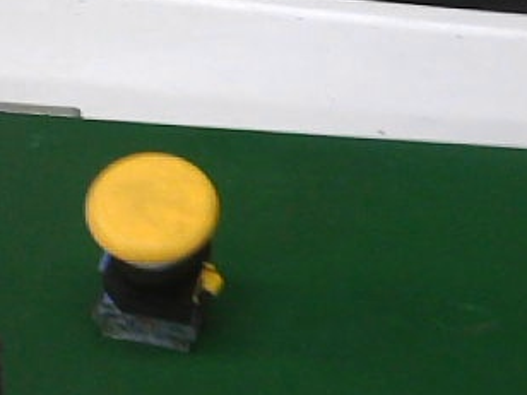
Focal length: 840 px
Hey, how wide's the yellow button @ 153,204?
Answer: 3.8 centimetres.
